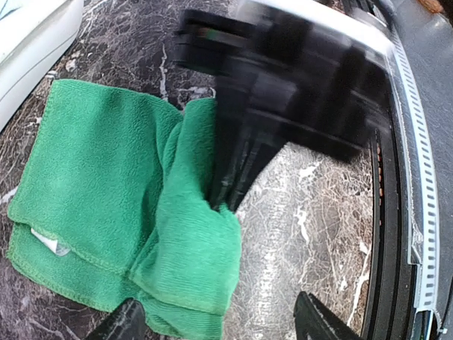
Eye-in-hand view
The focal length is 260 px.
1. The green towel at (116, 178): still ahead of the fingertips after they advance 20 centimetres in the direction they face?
No
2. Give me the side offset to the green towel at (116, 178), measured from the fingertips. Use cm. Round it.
7 left
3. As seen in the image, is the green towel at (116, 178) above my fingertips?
Yes
